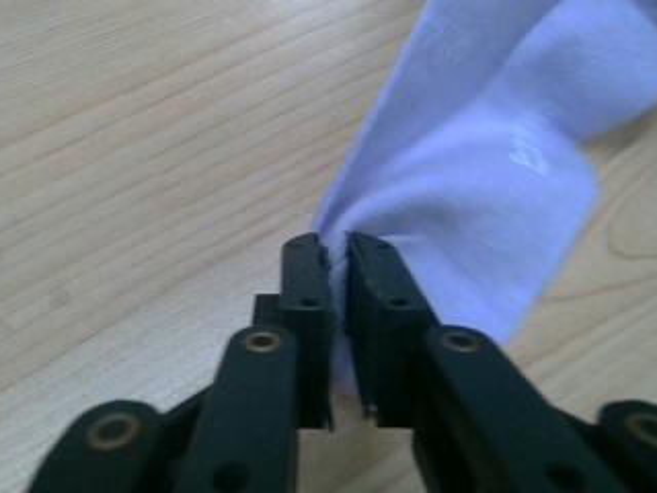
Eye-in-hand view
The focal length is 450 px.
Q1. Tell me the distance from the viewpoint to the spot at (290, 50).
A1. 15.8 cm

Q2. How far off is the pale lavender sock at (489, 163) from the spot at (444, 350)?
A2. 7.1 cm

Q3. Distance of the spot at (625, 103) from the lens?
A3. 14.6 cm

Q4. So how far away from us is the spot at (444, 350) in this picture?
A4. 7.0 cm

